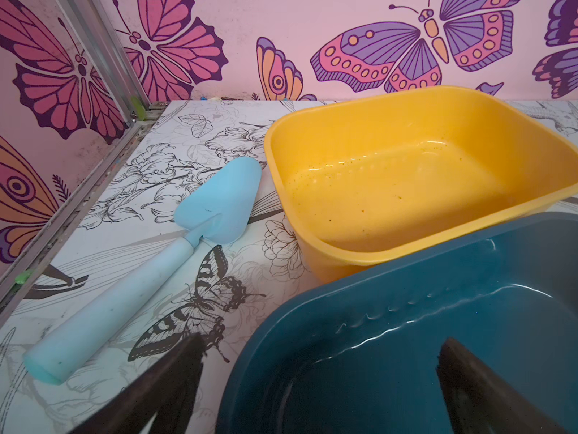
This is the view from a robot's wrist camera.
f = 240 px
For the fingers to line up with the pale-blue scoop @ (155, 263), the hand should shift 0.125 m to the left.
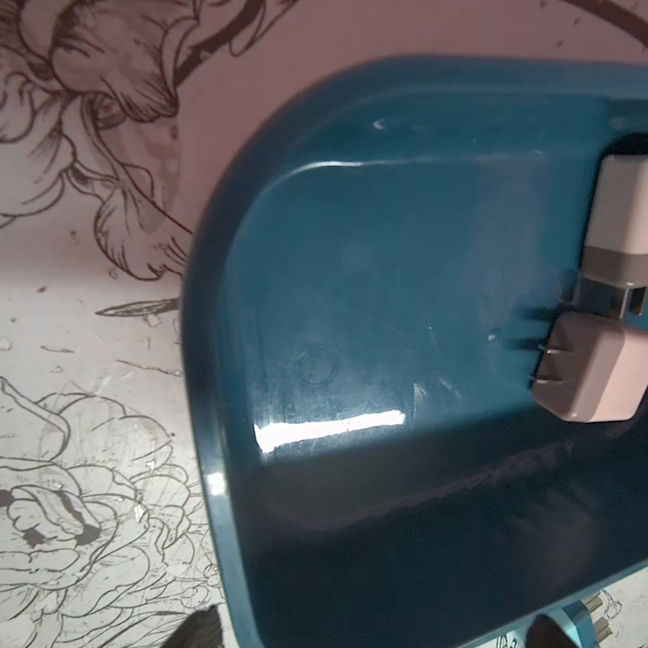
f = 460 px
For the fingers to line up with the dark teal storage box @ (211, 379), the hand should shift 0.031 m to the left.
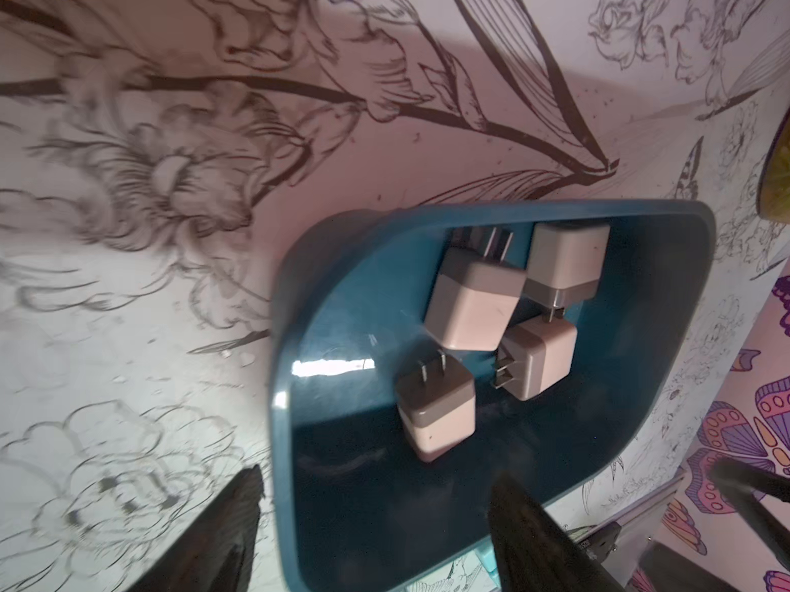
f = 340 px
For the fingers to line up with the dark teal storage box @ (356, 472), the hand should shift 0.013 m to the left.
